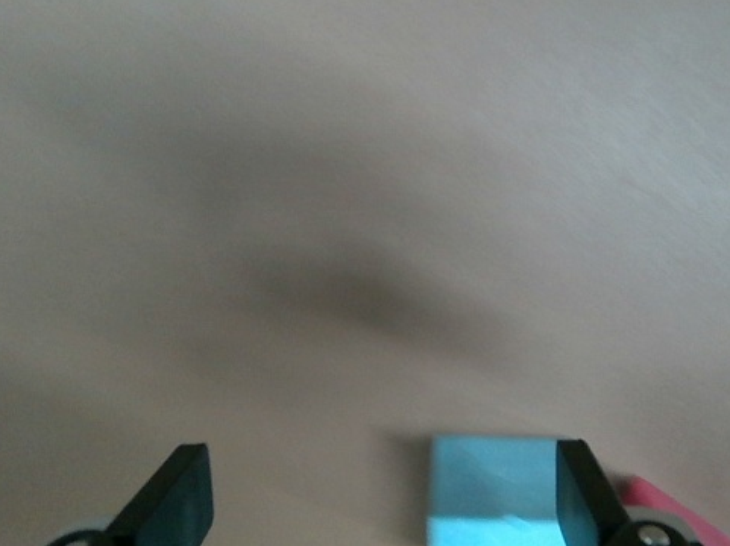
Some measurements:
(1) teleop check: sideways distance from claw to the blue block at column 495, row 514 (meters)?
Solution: right: 0.036
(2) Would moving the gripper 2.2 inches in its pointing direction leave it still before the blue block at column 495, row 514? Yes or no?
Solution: No.
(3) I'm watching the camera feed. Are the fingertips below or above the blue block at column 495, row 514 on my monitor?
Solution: Above.
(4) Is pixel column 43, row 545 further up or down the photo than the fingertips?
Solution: Down.
